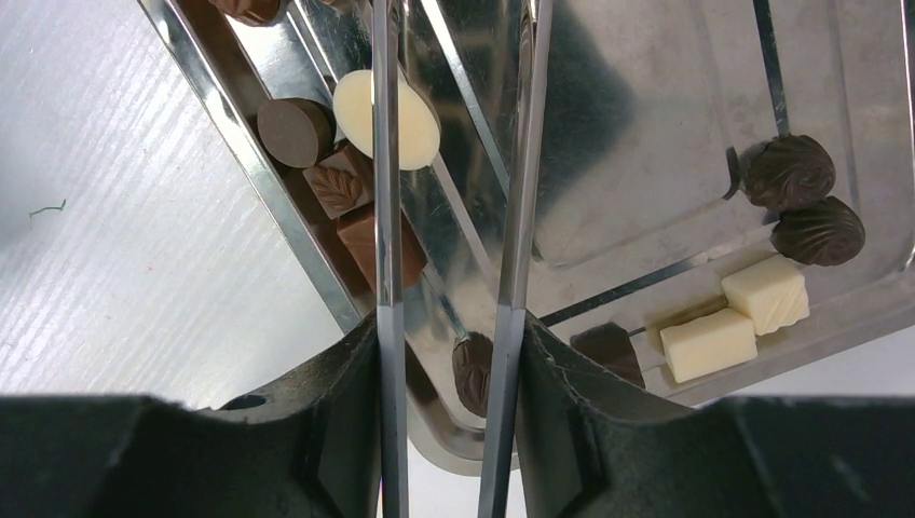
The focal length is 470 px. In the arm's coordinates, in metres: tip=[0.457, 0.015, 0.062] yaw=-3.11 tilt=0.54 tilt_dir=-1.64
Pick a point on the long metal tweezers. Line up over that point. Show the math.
Long metal tweezers: at (506, 310)
Where the gripper would land: (444, 258)
Error right in the image ~ 0.012 m
Error up in the image ~ 0.018 m (measured parallel to the ground, though from here the point appears below the landing spot)
Image right, in the arm's axes = (cos(yaw), sin(yaw)) = (cos(-3.11), sin(-3.11)) = (-1.000, -0.032)
Image up, in the arm's axes = (-sin(yaw), cos(yaw)) = (0.032, -1.000)
Move = error right * image right + error up * image up = 0.012 * (-1.000, -0.032) + 0.018 * (0.032, -1.000) = (-0.011, -0.018) m
New position = tip + move = (0.457, 0.015) + (-0.011, -0.018) = (0.446, -0.003) m
Length of the move = sqrt((-0.011)**2 + (-0.018)**2) = 0.021 m
Already lined up (within 0.02 m)? 0.021 >= 0.02, so no
